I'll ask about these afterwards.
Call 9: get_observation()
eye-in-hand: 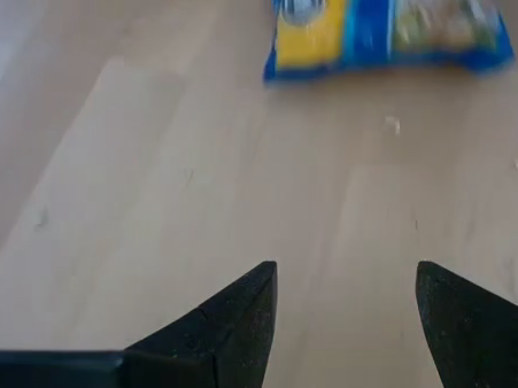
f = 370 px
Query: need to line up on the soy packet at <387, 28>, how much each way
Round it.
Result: 1 inch to the right / 3 inches up.
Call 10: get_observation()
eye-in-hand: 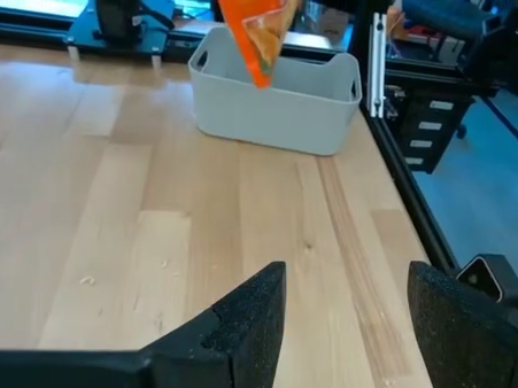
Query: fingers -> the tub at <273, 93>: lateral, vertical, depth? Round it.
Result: 2 inches to the left / 1 inch up / 13 inches forward.
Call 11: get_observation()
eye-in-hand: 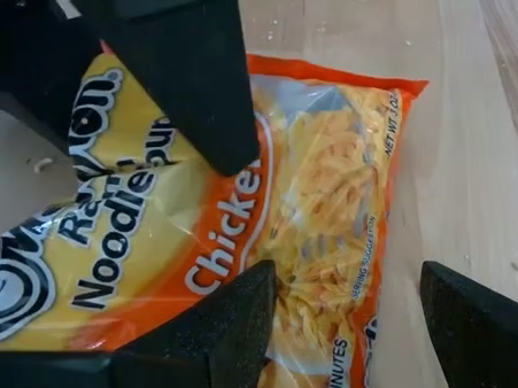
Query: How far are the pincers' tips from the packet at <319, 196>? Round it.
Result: 1 inch.
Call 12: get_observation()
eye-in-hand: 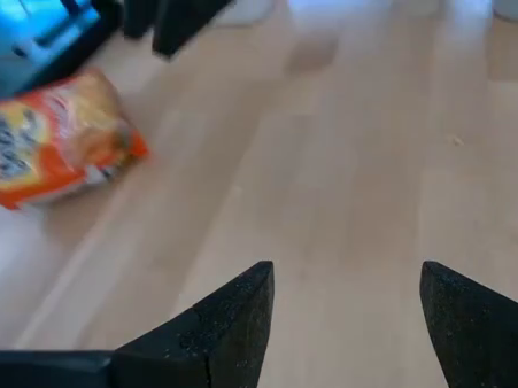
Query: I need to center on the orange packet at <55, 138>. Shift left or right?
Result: Left.
